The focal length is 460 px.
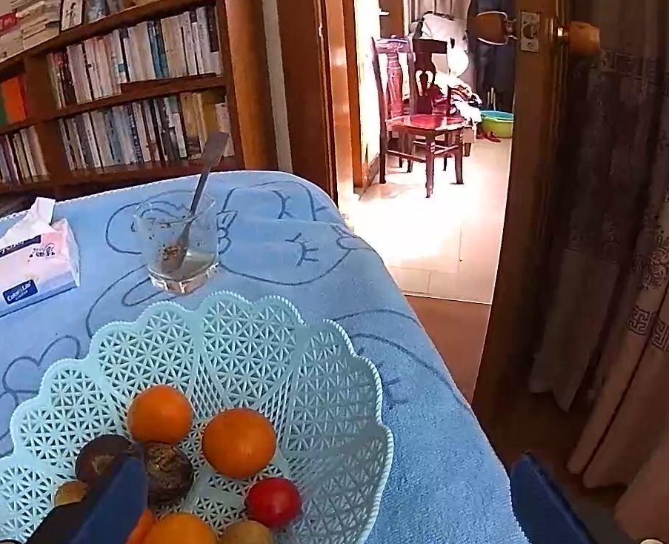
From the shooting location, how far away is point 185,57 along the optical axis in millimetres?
1198

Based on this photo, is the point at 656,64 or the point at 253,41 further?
the point at 253,41

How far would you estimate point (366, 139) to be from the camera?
102.43 inches

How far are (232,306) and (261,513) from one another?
131 millimetres

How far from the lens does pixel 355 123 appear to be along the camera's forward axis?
7.646ft

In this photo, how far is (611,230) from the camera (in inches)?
33.24

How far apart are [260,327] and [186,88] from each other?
1.165m

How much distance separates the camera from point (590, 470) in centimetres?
84.3

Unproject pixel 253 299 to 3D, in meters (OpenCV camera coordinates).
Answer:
(-0.066, 0.021, 0.367)

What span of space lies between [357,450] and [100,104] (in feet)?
4.908

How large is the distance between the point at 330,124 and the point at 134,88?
64.0 cm

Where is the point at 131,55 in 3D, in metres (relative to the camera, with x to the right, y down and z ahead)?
(-0.628, -0.703, 1.227)

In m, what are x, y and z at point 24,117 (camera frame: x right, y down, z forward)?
(-1.218, -0.662, 1.442)

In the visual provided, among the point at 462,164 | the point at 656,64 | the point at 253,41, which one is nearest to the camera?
the point at 656,64

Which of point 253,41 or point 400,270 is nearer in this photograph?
point 253,41

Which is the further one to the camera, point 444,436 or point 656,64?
point 656,64

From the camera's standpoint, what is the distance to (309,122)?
1.397 m

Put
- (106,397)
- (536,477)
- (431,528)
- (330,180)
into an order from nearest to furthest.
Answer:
(536,477) → (431,528) → (106,397) → (330,180)

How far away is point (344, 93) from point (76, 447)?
4.865 ft

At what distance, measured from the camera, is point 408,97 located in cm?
290.1

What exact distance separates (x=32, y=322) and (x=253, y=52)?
3.579 feet

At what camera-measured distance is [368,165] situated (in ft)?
8.913

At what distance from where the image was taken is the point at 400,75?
274.4 cm
